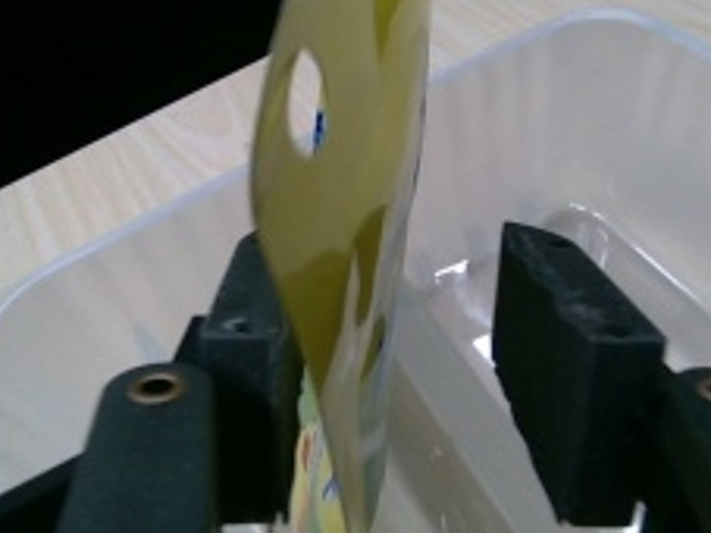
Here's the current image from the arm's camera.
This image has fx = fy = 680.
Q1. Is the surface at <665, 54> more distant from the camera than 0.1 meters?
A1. yes

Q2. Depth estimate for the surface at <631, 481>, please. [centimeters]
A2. The surface at <631, 481> sits about 7.7 centimeters away.

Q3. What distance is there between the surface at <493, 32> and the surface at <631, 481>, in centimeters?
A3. The distance is about 35.0 centimeters.

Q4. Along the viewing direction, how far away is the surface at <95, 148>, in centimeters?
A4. It's about 38.1 centimeters away.

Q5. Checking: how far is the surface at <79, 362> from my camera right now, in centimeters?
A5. Around 21.5 centimeters.

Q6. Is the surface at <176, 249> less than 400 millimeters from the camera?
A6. yes

